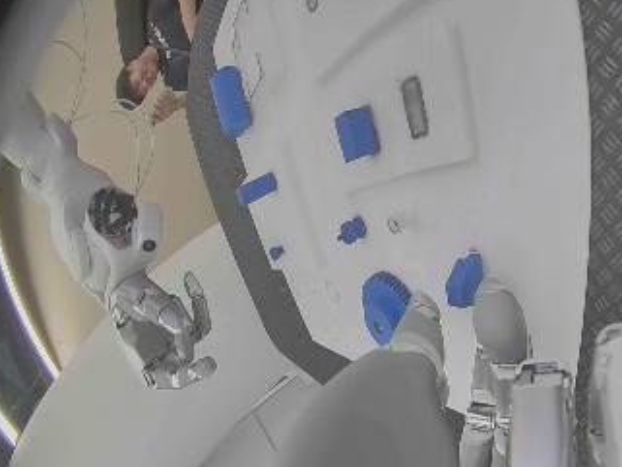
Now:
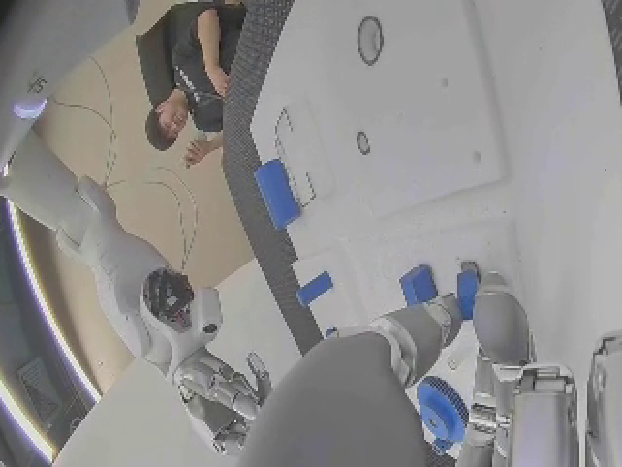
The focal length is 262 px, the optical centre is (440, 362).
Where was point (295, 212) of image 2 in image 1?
[246, 115]
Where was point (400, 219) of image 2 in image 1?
[343, 76]
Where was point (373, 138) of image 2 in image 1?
out of view
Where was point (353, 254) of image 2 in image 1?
[298, 143]
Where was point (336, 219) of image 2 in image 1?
[284, 109]
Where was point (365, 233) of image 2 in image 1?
[310, 110]
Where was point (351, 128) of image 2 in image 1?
out of view
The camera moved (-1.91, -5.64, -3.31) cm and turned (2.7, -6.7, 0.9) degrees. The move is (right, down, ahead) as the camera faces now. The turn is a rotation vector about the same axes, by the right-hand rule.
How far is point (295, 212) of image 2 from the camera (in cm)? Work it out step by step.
Match in image 1: (246, 115)
Lens distortion: too large to triangulate
Depth by eye: about 24.0 cm
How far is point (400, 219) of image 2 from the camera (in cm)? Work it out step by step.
Match in image 1: (343, 76)
Lens distortion: too large to triangulate
Depth by eye: about 16.1 cm
